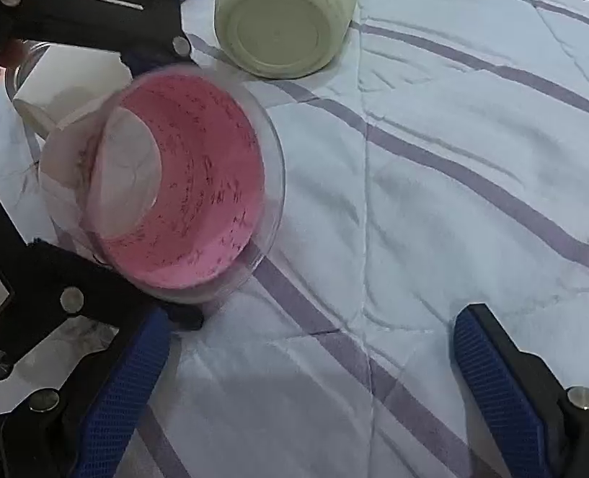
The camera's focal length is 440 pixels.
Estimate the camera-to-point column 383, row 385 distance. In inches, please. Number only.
4.3
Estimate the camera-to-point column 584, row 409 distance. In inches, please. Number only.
2.7
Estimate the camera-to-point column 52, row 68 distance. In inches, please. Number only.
7.5
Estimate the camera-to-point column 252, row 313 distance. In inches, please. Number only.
5.3
